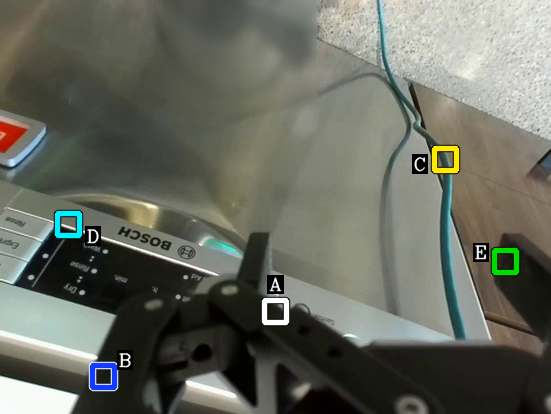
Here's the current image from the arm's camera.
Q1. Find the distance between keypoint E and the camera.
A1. 0.148 metres

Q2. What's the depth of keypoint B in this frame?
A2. 0.086 metres

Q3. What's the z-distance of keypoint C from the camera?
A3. 0.434 metres

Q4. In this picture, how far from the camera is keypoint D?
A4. 0.277 metres

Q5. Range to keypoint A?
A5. 0.100 metres

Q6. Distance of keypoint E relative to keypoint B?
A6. 0.134 metres

